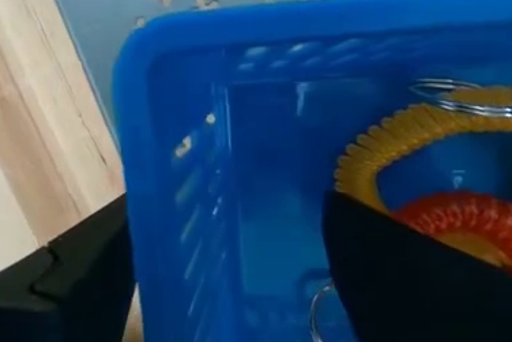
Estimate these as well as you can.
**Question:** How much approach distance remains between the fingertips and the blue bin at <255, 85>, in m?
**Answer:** 0.018 metres.

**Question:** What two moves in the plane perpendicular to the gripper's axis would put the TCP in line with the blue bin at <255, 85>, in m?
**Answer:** Right 0.006 metres, up 0.027 metres.

